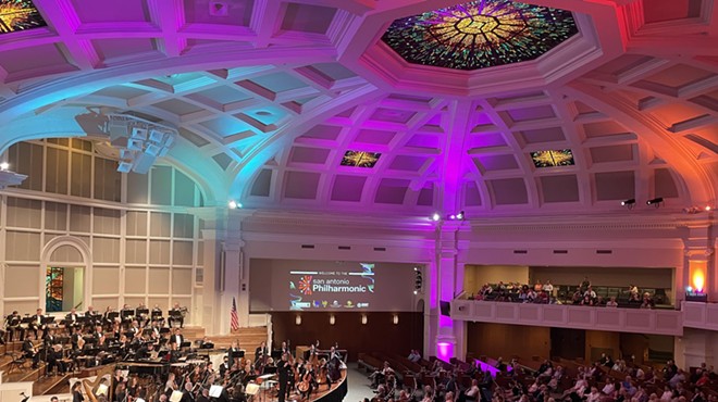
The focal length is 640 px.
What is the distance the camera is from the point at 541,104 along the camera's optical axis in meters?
20.3

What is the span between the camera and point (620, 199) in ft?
78.9

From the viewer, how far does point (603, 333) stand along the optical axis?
90.4 feet

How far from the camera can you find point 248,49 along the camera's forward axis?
13547 millimetres

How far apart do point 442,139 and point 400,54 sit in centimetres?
740

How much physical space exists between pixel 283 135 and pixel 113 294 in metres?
8.61

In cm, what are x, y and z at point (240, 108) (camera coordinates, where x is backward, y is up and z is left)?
(-1884, 272, 346)

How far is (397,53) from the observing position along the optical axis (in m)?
16.8

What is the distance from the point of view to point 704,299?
70.2 feet

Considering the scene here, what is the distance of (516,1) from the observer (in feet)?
41.0

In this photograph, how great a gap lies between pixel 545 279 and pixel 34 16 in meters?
25.2

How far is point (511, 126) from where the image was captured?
72.6 feet

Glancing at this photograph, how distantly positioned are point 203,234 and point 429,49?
12.2 metres

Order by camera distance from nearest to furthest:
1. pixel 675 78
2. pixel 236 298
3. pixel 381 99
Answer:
pixel 675 78 < pixel 381 99 < pixel 236 298

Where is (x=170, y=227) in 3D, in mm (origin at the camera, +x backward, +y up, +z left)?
(-24562, -1018, 7206)

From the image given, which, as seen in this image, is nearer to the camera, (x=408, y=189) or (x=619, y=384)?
(x=619, y=384)

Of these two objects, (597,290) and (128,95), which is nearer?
(128,95)

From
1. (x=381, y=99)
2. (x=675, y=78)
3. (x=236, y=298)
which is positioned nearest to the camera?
(x=675, y=78)

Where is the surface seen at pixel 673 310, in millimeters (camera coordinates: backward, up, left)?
(-22156, -3765, -10846)

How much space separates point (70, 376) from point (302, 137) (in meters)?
11.0

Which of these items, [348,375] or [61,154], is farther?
[348,375]

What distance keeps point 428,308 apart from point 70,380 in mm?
16033

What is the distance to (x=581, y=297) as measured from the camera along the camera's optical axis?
80.0 feet
